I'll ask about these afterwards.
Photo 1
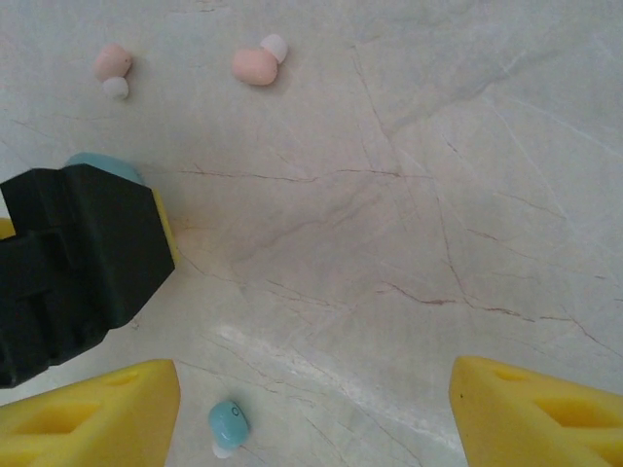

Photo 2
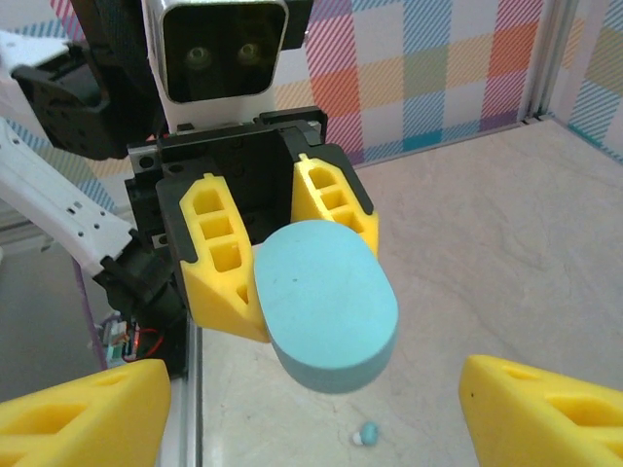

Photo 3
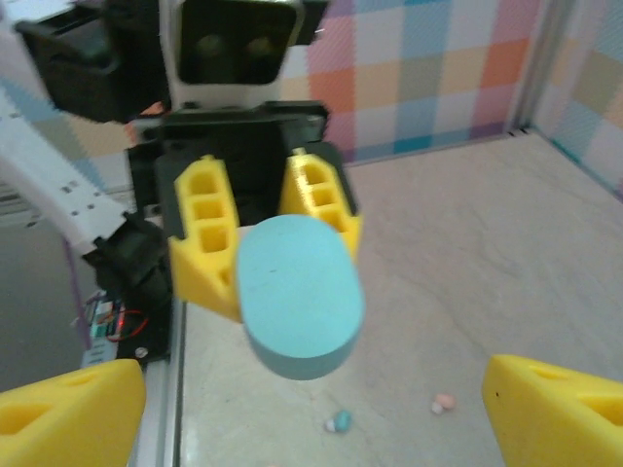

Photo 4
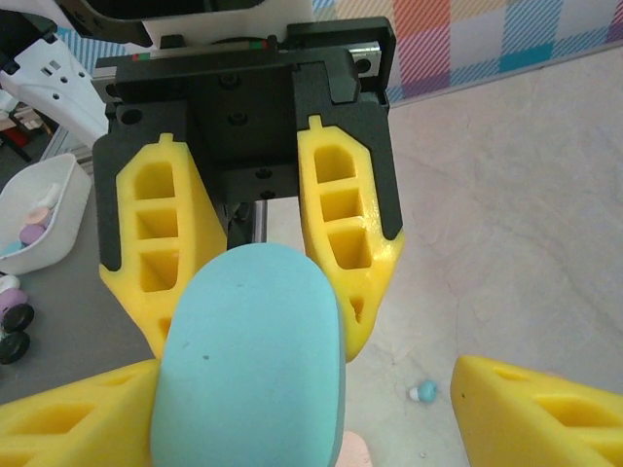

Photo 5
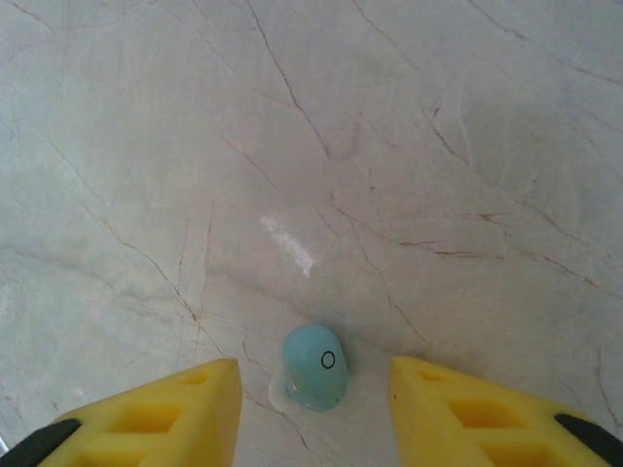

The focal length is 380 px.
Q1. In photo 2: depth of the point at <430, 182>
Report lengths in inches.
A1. 26.4 inches

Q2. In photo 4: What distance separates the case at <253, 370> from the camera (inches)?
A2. 3.1 inches

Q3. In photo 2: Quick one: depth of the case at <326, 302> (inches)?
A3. 4.4 inches

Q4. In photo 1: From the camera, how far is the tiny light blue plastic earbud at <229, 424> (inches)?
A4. 7.0 inches

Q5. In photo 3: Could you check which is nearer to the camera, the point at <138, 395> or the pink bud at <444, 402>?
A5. the point at <138, 395>

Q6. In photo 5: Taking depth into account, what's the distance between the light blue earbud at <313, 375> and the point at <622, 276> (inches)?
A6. 2.6 inches

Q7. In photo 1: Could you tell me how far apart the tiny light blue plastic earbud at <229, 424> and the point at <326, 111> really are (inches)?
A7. 5.9 inches

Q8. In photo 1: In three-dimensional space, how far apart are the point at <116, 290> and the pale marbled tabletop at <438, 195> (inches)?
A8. 5.0 inches

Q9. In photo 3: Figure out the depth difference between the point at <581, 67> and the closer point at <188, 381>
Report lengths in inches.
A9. 8.3 inches

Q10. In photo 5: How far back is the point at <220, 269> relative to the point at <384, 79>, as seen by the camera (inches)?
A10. 1.1 inches

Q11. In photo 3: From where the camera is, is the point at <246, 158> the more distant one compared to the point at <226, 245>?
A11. yes

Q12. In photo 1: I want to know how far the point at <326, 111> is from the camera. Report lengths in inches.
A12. 6.6 inches

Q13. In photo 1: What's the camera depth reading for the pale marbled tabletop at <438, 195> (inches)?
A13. 6.0 inches

